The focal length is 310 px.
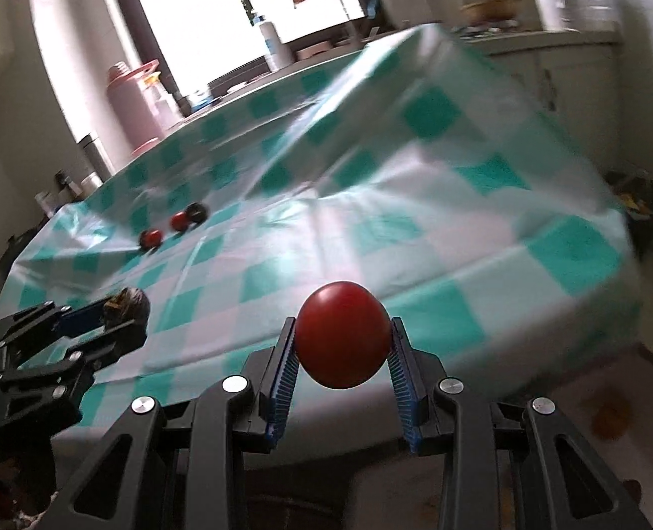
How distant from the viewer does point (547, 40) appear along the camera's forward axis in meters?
0.514

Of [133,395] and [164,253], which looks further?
[164,253]

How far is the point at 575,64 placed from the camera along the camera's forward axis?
54.4cm

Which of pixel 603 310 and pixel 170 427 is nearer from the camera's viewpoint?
pixel 170 427

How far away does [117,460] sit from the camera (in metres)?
0.048

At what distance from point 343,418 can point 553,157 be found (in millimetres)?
266

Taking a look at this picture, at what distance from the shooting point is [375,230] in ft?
0.888

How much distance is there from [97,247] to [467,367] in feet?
2.239

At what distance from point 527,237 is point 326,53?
1.159m

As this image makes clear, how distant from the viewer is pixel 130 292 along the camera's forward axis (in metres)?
0.172

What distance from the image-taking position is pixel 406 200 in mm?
280

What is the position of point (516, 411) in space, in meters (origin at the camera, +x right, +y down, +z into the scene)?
(0.052, 0.042, 0.067)

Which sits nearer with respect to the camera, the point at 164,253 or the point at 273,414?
the point at 273,414

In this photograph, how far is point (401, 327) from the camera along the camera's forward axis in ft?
0.357

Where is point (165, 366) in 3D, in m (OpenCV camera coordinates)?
(-0.144, 0.091, 0.238)

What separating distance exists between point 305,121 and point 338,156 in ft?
0.480

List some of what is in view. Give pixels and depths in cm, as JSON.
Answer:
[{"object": "smooth red fruit", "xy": [345, 342], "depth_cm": 9.9}]

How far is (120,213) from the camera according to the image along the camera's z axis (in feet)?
1.967
